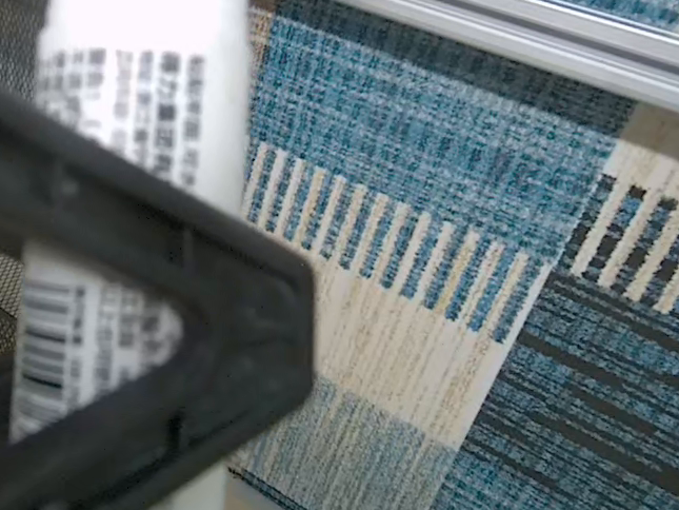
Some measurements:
<question>Between the surface at (x=68, y=59) and the surface at (x=433, y=263), which is at greater depth?</question>
<answer>The surface at (x=433, y=263)</answer>
<question>Give the depth of the surface at (x=503, y=317) relative to the camera.</question>
<answer>Roughly 20.4 in</answer>
<question>Give an estimate of the distance between the surface at (x=503, y=317) and the surface at (x=379, y=247).</question>
<answer>Roughly 3.4 in</answer>
